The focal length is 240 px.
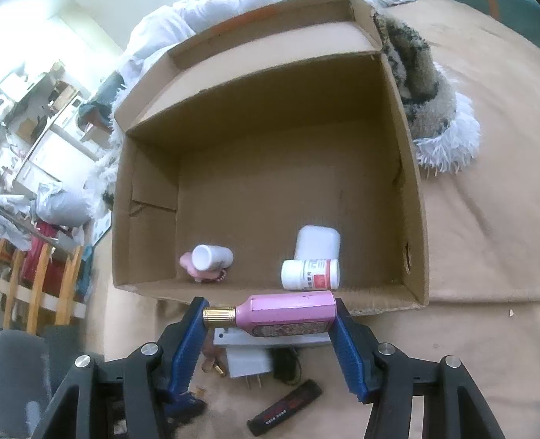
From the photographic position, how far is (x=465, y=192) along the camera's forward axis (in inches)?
7.64

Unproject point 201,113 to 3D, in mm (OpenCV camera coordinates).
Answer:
(-69, -109, 221)

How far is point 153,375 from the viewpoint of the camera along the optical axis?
0.058 metres

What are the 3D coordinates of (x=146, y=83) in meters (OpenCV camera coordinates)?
(-0.171, -0.196, 0.265)

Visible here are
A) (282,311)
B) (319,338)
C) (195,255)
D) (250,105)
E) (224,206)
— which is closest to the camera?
(282,311)

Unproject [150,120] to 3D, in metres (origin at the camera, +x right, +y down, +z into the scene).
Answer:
(-0.127, -0.109, 0.220)

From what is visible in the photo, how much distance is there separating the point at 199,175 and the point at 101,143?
848mm

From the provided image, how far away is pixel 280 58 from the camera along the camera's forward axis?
174 millimetres

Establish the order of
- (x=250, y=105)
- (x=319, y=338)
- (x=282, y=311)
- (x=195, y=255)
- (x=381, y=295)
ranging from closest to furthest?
(x=282, y=311) < (x=381, y=295) < (x=319, y=338) < (x=250, y=105) < (x=195, y=255)

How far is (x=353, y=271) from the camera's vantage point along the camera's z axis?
0.692 ft

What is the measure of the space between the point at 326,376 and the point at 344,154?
0.216 metres

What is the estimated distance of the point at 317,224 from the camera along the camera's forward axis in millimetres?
237

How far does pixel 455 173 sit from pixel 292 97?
0.194 metres

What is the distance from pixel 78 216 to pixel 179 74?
1.829 metres

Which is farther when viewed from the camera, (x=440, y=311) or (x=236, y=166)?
(x=236, y=166)

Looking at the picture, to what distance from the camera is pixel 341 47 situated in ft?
0.499

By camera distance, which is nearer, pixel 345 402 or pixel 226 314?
pixel 226 314

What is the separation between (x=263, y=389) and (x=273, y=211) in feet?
0.604

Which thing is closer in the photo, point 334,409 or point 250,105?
point 334,409

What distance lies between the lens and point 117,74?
467 millimetres

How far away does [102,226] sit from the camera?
1404 millimetres

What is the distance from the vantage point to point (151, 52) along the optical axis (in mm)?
457

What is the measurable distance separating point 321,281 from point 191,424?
22.3cm
